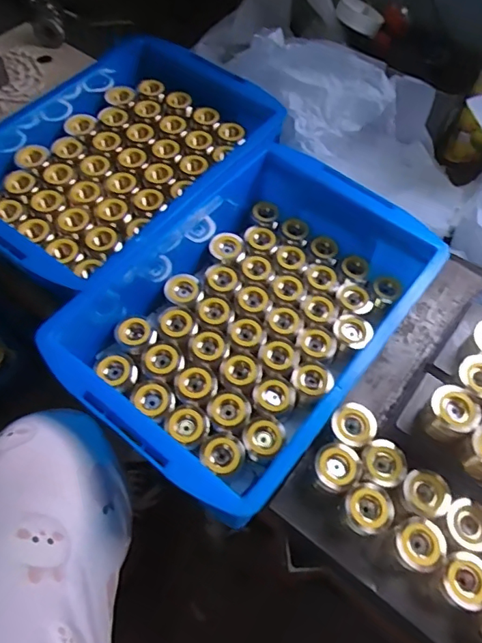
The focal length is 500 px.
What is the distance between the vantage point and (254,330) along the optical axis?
20.34 inches

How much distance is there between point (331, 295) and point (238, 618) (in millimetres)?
525

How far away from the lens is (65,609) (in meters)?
0.373

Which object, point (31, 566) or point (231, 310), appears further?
point (231, 310)

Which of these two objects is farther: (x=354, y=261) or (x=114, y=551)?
(x=354, y=261)

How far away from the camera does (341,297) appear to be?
543mm

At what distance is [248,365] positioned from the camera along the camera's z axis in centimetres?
50.0

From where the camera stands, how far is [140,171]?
1.924 ft

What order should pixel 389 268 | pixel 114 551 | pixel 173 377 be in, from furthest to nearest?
pixel 389 268 → pixel 173 377 → pixel 114 551

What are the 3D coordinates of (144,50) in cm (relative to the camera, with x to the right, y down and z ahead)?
(-12.6, -35.4, 64.9)

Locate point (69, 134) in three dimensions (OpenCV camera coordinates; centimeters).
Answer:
(-20.8, -22.7, 60.3)

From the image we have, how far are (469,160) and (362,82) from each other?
18.9 cm

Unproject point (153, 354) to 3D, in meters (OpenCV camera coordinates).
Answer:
(-0.087, 0.033, 0.499)

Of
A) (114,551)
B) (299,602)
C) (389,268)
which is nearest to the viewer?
(114,551)

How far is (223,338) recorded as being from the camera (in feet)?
1.681

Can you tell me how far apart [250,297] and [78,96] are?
34.5 centimetres

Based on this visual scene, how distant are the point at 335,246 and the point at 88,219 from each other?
279 mm

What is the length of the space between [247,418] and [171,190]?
0.891 feet

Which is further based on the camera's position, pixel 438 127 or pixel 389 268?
pixel 438 127

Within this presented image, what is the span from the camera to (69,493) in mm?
387

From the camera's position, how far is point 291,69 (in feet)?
1.984

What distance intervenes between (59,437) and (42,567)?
0.093 m

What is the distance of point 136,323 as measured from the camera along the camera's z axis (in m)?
0.513
